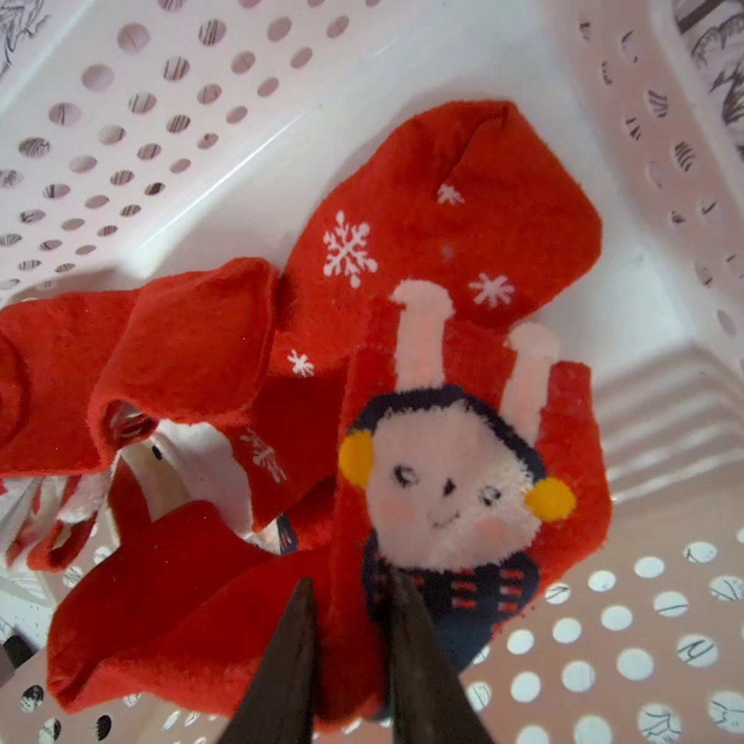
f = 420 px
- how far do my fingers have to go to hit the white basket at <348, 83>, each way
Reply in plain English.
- Move 0.1 inches left, 4.2 inches up and 4.8 inches forward.
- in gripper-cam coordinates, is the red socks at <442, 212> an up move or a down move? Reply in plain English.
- Up.
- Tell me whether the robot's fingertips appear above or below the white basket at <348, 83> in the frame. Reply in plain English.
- In the frame, the robot's fingertips are below the white basket at <348, 83>.
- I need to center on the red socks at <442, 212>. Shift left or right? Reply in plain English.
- Right.
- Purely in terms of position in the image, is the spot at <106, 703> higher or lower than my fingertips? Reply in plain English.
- In the image, the spot at <106, 703> appears lower than the fingertips.
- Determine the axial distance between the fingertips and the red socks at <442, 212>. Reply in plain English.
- 3.1 inches along the approach axis.
